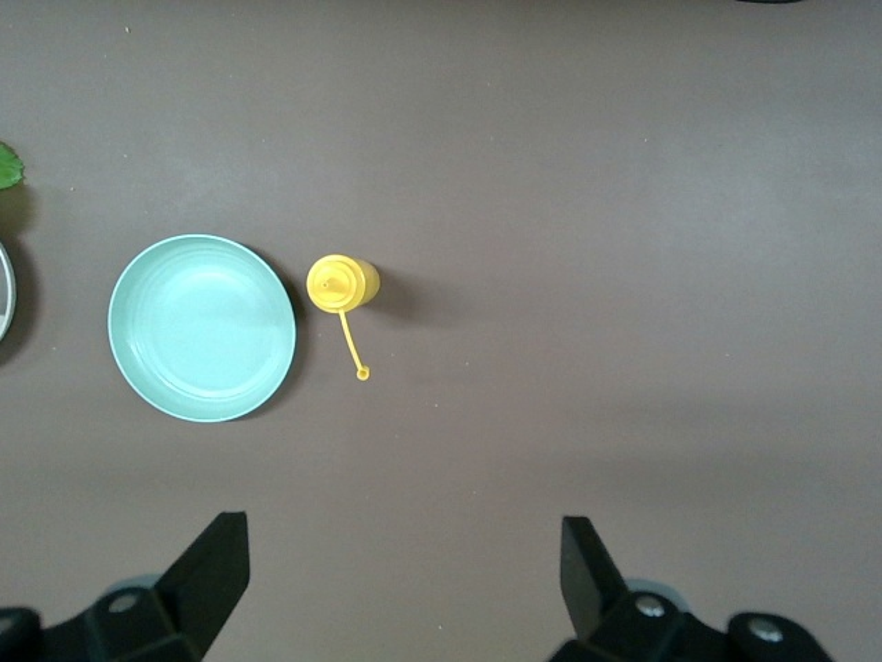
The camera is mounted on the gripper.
Q1. Does the hand have to go higher or lower in its camera image to point at the yellow squeeze bottle located at (x=341, y=283)? Answer in a sentence.
A1. Going by the hand-eye camera, the hand must shift toward the yellow squeeze bottle located at (x=341, y=283) up.

Q2. Checking alignment with the yellow squeeze bottle located at (x=341, y=283): does the arm go left or right? Answer in a sentence.
A2. The lateral correction needed for the yellow squeeze bottle located at (x=341, y=283) is to the left.

Q3. How far does the yellow squeeze bottle located at (x=341, y=283) lie from the point of view of this shot in m? Answer in a sentence.
A3. In camera coordinates, the yellow squeeze bottle located at (x=341, y=283) has a depth of 0.423 metres.

